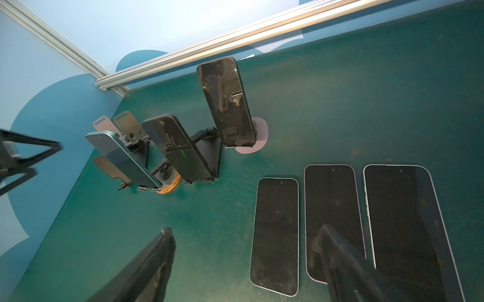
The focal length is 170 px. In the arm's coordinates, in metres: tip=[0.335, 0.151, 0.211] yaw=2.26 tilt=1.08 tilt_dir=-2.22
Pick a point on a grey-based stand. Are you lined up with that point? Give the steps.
Grey-based stand: pixel (261, 134)
Spot straight below the gripper: (295, 246)
Gap right in the picture ≈ -0.039 m
Gap up in the picture ≈ 0.194 m
Picture right, in the arm's axes = (cos(yaw), sin(yaw)) = (cos(2.26), sin(2.26)) = (-0.636, 0.772)
Picture up, in the arm's axes = (-sin(yaw), cos(yaw)) = (-0.772, -0.636)
Move = gap right · picture right + gap up · picture up = -0.039 · (-0.636, 0.772) + 0.194 · (-0.772, -0.636) = (-0.125, -0.153) m
New position = tip + move = (0.335, 0.151) + (-0.125, -0.153) = (0.210, -0.002) m
Distance to move = √((-0.125)² + (-0.153)²) = 0.198 m
Lined up (within 0.02 m)? 0.198 ≥ 0.02, so no
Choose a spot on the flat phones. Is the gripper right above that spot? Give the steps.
Flat phones: pixel (275, 235)
Spot straight below the gripper: (295, 246)
Gap right in the picture ≈ -0.029 m
Gap up in the picture ≈ 0.014 m
Picture right, in the arm's axes = (cos(yaw), sin(yaw)) = (cos(2.26), sin(2.26)) = (-0.636, 0.772)
Picture up, in the arm's axes = (-sin(yaw), cos(yaw)) = (-0.772, -0.636)
Move = gap right · picture right + gap up · picture up = -0.029 · (-0.636, 0.772) + 0.014 · (-0.772, -0.636) = (0.008, -0.031) m
New position = tip + move = (0.335, 0.151) + (0.008, -0.031) = (0.343, 0.120) m
Distance to move = √(0.008² + (-0.031)²) = 0.032 m
Lined up (within 0.02 m)? 0.032 ≥ 0.02, so no
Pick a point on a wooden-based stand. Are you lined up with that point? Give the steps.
Wooden-based stand: pixel (172, 186)
Spot straight below the gripper: (295, 246)
Gap right in the picture ≈ -0.257 m
Gap up in the picture ≈ 0.114 m
Picture right, in the arm's axes = (cos(yaw), sin(yaw)) = (cos(2.26), sin(2.26)) = (-0.636, 0.772)
Picture up, in the arm's axes = (-sin(yaw), cos(yaw)) = (-0.772, -0.636)
Move = gap right · picture right + gap up · picture up = -0.257 · (-0.636, 0.772) + 0.114 · (-0.772, -0.636) = (0.075, -0.271) m
New position = tip + move = (0.335, 0.151) + (0.075, -0.271) = (0.410, -0.120) m
Distance to move = √(0.075² + (-0.271)²) = 0.281 m
Lined up (within 0.02 m)? 0.281 ≥ 0.02, so no
